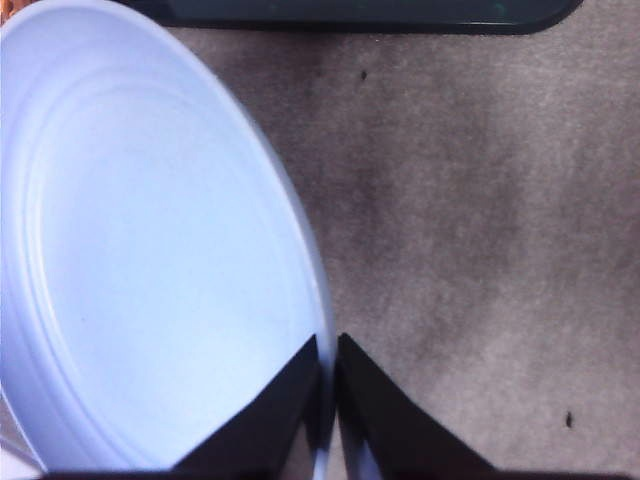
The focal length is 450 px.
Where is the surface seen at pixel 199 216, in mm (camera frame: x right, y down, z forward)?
(-43, -7, 149)

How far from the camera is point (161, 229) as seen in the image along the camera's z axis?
163mm

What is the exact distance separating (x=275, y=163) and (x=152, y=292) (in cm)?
10.2

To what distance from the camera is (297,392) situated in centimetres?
8.8

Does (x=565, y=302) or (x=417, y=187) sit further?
(x=417, y=187)

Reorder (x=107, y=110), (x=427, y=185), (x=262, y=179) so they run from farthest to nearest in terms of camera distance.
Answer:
(x=427, y=185) > (x=107, y=110) > (x=262, y=179)

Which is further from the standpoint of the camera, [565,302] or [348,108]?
[348,108]

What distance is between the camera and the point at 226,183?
0.450ft

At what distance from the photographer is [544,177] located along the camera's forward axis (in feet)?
0.579

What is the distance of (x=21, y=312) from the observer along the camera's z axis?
213 mm

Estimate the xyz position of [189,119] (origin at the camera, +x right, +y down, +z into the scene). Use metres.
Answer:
(-0.042, -0.036, 0.136)

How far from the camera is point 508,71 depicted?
184 mm

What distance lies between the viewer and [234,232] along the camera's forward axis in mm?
142

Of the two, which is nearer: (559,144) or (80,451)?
(559,144)

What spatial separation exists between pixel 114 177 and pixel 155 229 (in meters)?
0.027

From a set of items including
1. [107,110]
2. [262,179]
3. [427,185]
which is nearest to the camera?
[262,179]

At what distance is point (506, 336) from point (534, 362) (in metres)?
0.013

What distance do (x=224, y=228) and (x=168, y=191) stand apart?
2.7 cm

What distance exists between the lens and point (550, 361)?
172 mm

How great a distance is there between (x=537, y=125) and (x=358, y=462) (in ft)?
0.489

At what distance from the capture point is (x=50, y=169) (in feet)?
0.617

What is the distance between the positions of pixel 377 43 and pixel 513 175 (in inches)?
3.42

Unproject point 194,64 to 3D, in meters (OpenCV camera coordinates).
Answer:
(-0.033, -0.043, 0.111)
